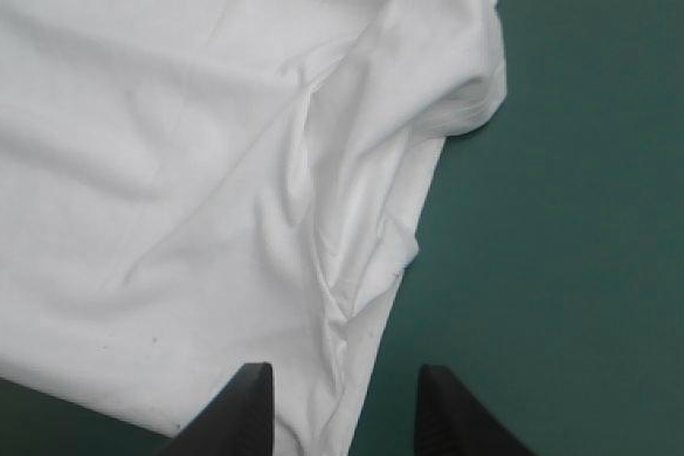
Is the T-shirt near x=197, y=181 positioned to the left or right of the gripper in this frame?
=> left
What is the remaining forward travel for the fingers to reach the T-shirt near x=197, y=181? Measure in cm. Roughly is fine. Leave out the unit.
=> 23
